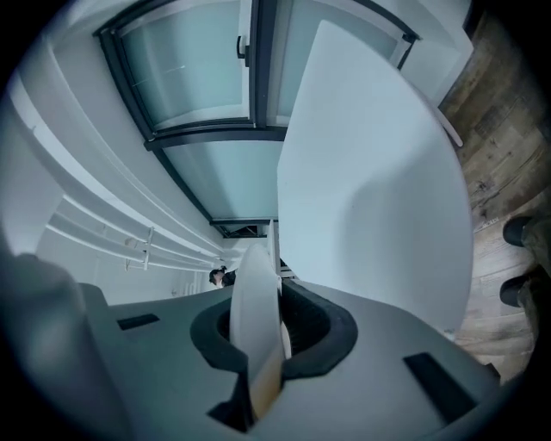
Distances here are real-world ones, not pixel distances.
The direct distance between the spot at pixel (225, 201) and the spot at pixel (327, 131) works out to 1.518 meters.
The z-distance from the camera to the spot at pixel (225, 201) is 1.548 meters.
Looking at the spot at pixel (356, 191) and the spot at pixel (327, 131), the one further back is the spot at pixel (327, 131).
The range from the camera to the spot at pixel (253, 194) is 1.410 meters.
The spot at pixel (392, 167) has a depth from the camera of 0.094 meters.
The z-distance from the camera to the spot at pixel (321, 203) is 0.255 meters.
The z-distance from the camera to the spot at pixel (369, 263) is 0.123 meters.
